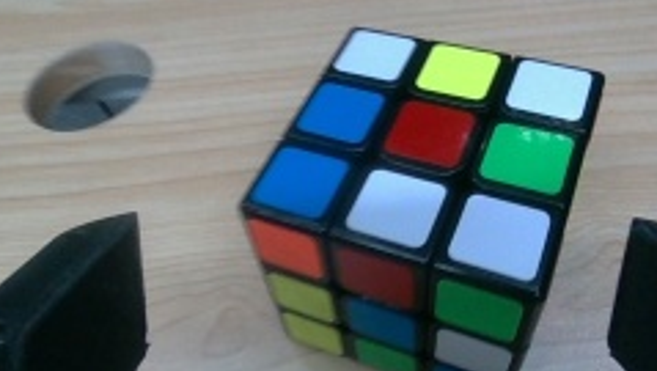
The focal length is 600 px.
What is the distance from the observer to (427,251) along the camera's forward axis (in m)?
0.100

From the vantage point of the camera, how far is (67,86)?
0.243m

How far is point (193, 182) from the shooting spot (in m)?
0.191

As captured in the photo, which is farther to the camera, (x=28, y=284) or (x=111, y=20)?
(x=111, y=20)

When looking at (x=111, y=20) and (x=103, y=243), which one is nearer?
(x=103, y=243)

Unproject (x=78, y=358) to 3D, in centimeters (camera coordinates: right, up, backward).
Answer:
(-3.2, -2.2, -7.4)

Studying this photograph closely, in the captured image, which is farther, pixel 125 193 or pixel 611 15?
pixel 611 15

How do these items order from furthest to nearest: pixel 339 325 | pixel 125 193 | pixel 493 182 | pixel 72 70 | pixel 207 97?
1. pixel 72 70
2. pixel 207 97
3. pixel 125 193
4. pixel 339 325
5. pixel 493 182

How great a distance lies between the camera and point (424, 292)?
105 millimetres

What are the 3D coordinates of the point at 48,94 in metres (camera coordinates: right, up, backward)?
(-0.111, 0.036, -0.237)

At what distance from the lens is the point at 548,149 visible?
111 millimetres

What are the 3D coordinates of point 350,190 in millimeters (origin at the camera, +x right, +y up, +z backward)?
(4, -1, -110)

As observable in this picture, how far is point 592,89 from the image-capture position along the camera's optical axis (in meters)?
0.119

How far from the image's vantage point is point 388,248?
0.335ft

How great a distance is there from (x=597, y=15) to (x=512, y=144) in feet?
0.441

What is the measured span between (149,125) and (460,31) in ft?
0.383

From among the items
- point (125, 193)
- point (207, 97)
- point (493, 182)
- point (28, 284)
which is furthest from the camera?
point (207, 97)

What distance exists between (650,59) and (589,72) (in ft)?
0.322

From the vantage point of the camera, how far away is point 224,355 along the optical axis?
0.497 feet

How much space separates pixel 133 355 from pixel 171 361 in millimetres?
66

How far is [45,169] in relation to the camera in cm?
20.2

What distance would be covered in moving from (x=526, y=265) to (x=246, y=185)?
0.108 metres

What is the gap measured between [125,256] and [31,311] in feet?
0.076
